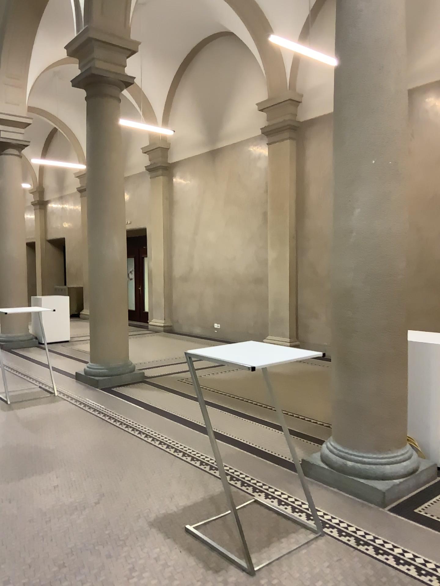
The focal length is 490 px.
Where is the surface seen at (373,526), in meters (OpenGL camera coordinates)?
(0.94, -1.47, -2.98)

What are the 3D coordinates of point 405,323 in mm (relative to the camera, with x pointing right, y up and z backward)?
(1333, -259, -3490)

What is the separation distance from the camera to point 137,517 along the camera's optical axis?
10.2ft

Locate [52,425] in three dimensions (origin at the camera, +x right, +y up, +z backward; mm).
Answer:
(-1644, -1377, -4824)

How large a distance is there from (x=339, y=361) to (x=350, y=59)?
7.12 feet

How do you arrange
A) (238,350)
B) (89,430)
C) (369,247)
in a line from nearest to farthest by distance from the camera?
(238,350), (369,247), (89,430)

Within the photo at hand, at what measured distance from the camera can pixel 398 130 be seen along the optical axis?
132 inches

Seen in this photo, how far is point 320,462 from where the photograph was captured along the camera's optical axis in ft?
11.9

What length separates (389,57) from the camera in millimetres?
3328

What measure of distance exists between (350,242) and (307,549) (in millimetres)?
1973

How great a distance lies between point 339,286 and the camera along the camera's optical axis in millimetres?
3580

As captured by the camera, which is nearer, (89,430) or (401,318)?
(401,318)

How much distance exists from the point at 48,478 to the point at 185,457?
108 centimetres

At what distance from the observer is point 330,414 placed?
148 inches

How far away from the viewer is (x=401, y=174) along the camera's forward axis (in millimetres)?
3430

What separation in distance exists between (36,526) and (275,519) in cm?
148

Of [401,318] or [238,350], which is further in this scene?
[401,318]

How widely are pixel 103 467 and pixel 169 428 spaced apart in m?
1.00

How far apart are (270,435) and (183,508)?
1541mm

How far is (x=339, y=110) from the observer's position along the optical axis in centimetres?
352

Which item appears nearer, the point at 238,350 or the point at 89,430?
the point at 238,350

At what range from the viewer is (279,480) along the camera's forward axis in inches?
144

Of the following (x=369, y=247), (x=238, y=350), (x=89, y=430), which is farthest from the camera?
(x=89, y=430)
